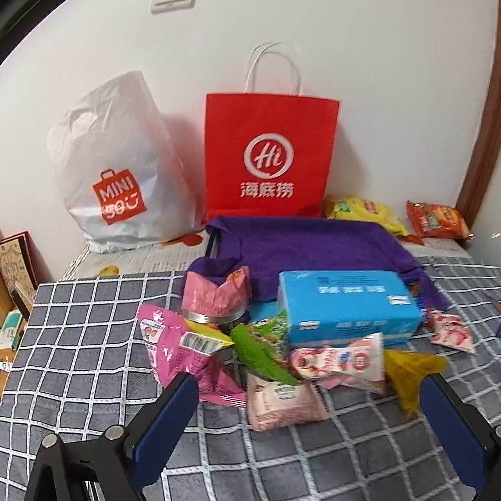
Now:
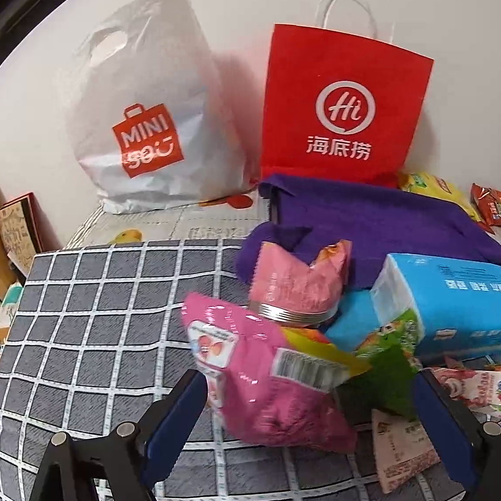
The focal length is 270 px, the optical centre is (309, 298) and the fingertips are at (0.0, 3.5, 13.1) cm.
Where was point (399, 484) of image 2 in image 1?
[268, 427]
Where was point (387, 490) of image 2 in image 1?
[257, 430]
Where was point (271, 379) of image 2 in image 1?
[179, 348]
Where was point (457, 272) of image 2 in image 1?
[335, 280]
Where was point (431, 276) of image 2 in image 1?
[308, 285]
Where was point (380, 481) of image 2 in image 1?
[253, 422]
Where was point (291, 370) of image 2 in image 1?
[190, 343]
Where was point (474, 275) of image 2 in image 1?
[352, 281]
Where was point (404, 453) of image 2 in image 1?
[272, 405]
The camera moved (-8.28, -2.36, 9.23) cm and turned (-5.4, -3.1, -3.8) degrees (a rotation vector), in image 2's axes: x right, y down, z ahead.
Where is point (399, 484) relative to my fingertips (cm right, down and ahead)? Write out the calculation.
Same point in image 1: (268, 427)
Lens distortion: too large to triangulate
Depth ≈ 12.6 cm
Right of the camera ≈ 5.4 cm
Down from the camera ≈ 11.1 cm
From the fingertips = (right, down, depth) - fingertips = (5.4, 11.1, 12.6) - (0.0, 3.5, 13.1) = (5.4, 7.6, -0.5) cm
Between the fingers? no
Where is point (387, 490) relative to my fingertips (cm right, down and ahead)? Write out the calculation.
Same point in image 1: (257, 430)
Lens distortion: too large to triangulate
Depth ≈ 12.2 cm
Right of the camera ≈ 4.5 cm
Down from the camera ≈ 11.1 cm
From the fingertips = (right, down, depth) - fingertips = (4.5, 11.1, 12.2) - (0.0, 3.5, 13.1) = (4.5, 7.6, -0.9) cm
Between the fingers? no
